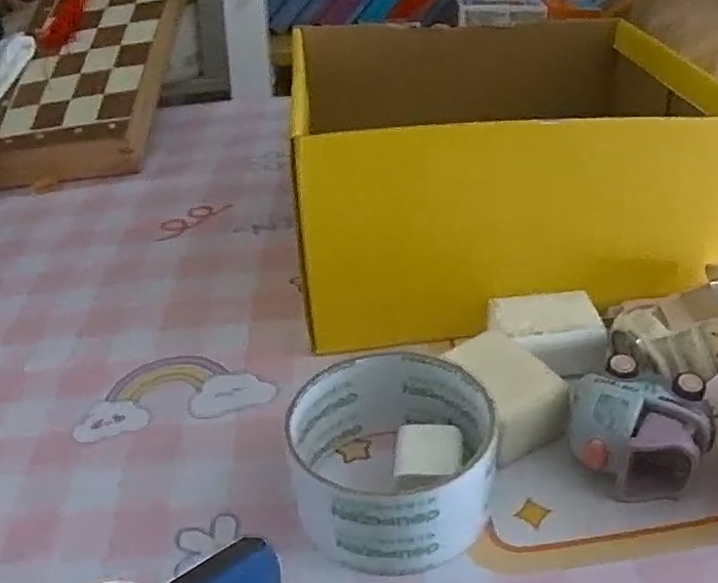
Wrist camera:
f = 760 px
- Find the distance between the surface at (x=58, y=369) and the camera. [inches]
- 15.5 in.
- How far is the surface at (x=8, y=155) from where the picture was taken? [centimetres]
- 57.6 cm or so.
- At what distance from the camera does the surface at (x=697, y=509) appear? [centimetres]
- Around 27.8 cm.
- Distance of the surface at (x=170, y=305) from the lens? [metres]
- 0.436 m.
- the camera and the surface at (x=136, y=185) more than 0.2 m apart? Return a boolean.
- true
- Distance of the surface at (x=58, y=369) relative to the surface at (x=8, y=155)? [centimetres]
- They're about 27.0 cm apart.
